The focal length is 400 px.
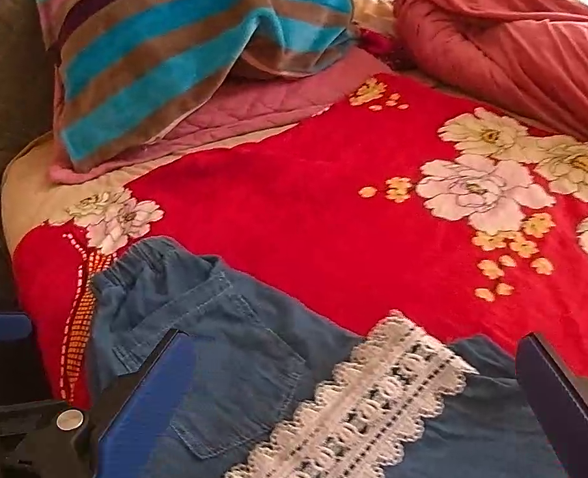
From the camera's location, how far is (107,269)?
0.974 ft

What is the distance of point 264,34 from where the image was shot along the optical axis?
554 millimetres

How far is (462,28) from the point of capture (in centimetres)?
67.1

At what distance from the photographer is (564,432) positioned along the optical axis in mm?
70

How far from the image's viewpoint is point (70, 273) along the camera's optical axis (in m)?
0.36

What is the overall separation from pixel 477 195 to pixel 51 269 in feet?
1.56

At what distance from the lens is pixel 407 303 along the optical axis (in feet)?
1.01

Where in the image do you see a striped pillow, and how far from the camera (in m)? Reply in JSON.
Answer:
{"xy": [190, 25], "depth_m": 0.517}

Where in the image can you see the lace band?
(320, 468)

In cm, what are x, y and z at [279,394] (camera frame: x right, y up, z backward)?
(-1.2, -10.1, -24.6)

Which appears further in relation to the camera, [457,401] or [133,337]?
[133,337]

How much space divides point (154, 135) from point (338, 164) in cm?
27.1

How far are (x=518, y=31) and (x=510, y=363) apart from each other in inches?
24.50

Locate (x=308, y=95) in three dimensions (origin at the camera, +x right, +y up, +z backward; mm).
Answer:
(21, 247, -661)

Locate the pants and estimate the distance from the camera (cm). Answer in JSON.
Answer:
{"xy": [242, 370], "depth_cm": 26.3}

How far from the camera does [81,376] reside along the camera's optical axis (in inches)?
10.79

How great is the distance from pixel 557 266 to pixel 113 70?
60.9cm

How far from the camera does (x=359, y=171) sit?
18.55 inches

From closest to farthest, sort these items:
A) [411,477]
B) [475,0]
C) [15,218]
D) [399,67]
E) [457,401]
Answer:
[411,477] < [457,401] < [15,218] < [475,0] < [399,67]

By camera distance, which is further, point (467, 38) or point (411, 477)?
point (467, 38)
